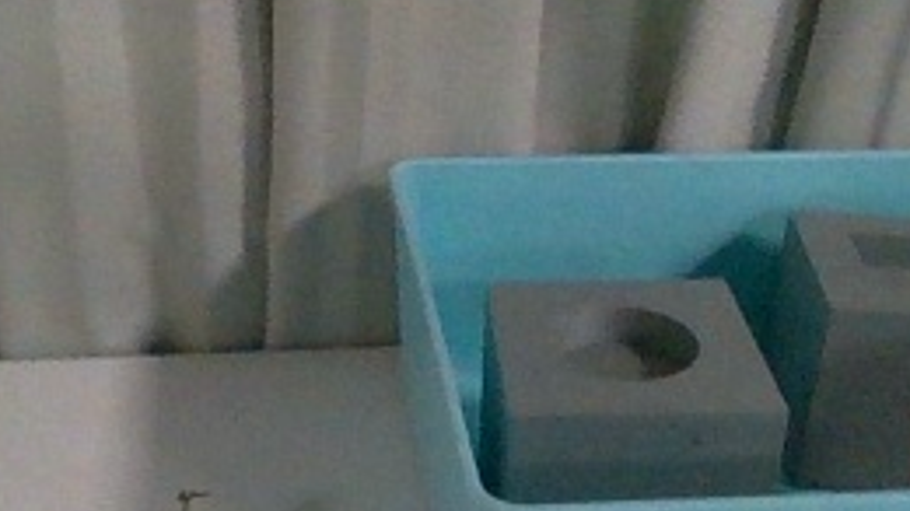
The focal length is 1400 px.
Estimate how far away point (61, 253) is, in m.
0.605
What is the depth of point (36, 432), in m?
0.590
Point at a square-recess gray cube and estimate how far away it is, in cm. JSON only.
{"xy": [628, 393], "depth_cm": 44.9}
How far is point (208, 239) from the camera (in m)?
0.610
